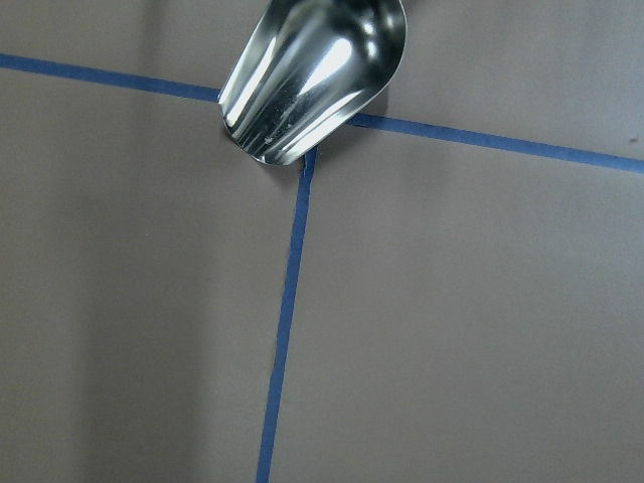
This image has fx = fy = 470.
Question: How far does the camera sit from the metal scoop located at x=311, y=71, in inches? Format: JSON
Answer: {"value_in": 13.2}

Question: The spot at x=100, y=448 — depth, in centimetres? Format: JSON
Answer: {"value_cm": 35.5}

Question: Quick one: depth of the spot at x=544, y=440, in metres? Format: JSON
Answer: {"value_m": 0.385}

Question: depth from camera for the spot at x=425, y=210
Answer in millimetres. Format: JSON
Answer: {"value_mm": 368}

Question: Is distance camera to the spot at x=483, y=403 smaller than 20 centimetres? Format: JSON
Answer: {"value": false}

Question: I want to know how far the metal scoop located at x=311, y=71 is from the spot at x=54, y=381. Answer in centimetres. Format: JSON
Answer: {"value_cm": 30.0}

